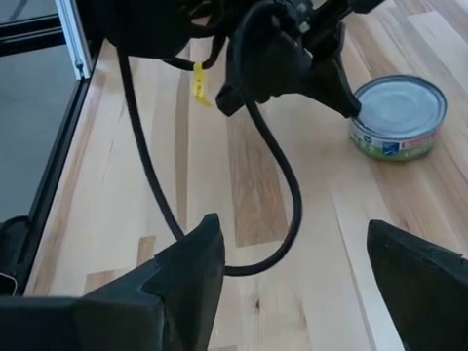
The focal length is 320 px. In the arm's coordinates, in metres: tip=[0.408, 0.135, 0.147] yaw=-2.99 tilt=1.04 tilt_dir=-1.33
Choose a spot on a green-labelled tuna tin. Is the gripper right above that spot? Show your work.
Green-labelled tuna tin: pixel (394, 127)
Going straight down, the gripper lands at: (317, 333)
Offset right in the image ≈ 0.087 m
Offset up in the image ≈ 0.164 m
Image right, in the arm's axes = (cos(yaw), sin(yaw)) = (cos(-2.99), sin(-2.99)) = (-0.989, -0.151)
Image up, in the arm's axes = (-sin(yaw), cos(yaw)) = (0.151, -0.989)
Move = offset right · image right + offset up · image up = 0.087 · (-0.989, -0.151) + 0.164 · (0.151, -0.989) = (-0.061, -0.175) m
New position = tip + move = (0.408, 0.135) + (-0.061, -0.175) = (0.347, -0.040) m
Length of the move = √((-0.061)² + (-0.175)²) = 0.185 m
Lined up (within 0.02 m)? 0.185 ≥ 0.02, so no
